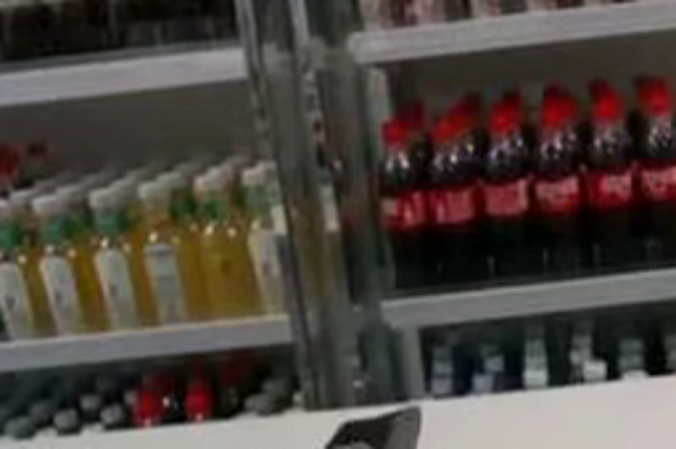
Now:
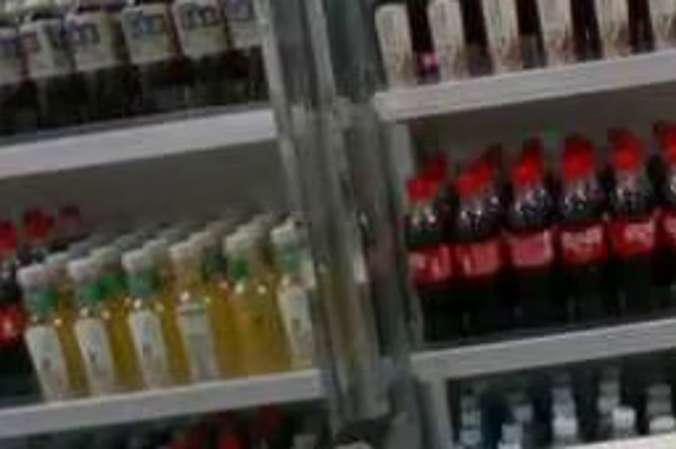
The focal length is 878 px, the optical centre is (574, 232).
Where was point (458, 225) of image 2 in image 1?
[431, 172]
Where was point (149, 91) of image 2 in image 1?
[117, 25]
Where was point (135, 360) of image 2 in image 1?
[102, 301]
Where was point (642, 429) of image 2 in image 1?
[614, 382]
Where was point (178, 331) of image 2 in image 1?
[145, 272]
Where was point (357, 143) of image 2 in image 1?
[332, 87]
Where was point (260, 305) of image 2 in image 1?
[229, 248]
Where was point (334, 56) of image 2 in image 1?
out of view
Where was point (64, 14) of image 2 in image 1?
out of view
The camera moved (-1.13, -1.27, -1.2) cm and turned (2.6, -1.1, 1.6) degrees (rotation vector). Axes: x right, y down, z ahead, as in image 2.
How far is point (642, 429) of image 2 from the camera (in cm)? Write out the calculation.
Match in image 1: (614, 382)
Lens distortion: small
With the camera's turn undone = (614, 382) rotated by (-2.6, 1.1, -1.6) degrees = (636, 422)
Parallax in y = 422 - 429 = -7 px, too small to triangulate
Depth by eye ≈ 128.6 cm
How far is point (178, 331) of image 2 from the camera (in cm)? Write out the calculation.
Match in image 1: (145, 272)
Lens distortion: small
With the camera's turn undone = (145, 272) rotated by (-2.6, 1.1, -1.6) degrees = (166, 323)
Parallax in x = 166 - 178 = -12 px
Pixels from centre = 166 - 574 = -408 px
Depth = (focal length * move right - pixels from centre * move ahead) / parallax = (878 * (-1.13) - (-408) * (-1.2)) / (-12) = (-992.14 - 489.6) / (-12) = -1481.74 / (-12) = 123.5 cm
